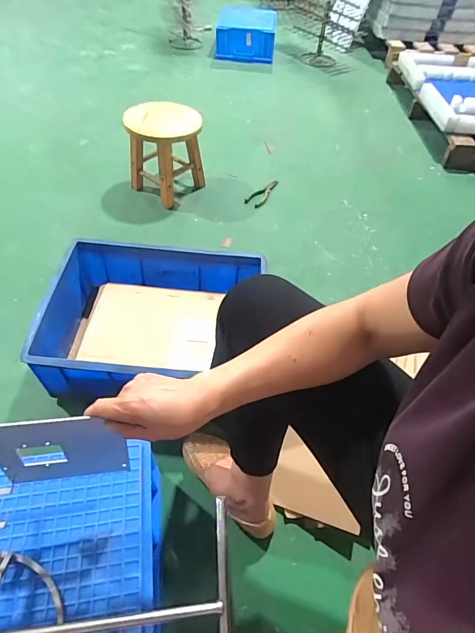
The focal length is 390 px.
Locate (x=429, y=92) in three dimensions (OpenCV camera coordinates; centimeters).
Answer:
(100.9, -117.8, 206.1)

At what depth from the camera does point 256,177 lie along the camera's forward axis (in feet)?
5.473

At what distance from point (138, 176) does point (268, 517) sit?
1280mm

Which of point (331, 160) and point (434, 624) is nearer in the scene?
point (434, 624)

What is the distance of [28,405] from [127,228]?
0.736m

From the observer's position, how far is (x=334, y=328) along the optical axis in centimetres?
43.5

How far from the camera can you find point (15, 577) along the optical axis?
1.842 ft

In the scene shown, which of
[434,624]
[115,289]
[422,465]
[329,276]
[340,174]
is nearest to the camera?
[434,624]

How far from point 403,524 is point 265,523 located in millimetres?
535

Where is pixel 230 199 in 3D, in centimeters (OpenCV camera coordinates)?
(-2.7, -47.1, 157.4)

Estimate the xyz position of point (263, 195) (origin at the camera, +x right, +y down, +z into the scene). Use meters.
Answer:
(0.105, -0.491, 1.593)

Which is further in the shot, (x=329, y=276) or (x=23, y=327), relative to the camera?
(x=329, y=276)

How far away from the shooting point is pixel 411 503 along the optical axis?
251 millimetres

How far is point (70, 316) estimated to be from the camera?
1024mm

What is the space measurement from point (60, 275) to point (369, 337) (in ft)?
2.572

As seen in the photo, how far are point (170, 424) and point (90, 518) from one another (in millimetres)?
315

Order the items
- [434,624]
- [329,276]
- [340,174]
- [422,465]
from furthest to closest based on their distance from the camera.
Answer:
1. [340,174]
2. [329,276]
3. [422,465]
4. [434,624]

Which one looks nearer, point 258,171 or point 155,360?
point 155,360

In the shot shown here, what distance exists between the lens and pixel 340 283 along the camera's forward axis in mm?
1286

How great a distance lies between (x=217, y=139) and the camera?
1849mm

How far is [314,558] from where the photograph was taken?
75.1cm

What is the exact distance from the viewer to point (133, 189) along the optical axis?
1545mm

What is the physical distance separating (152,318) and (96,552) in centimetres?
56.1
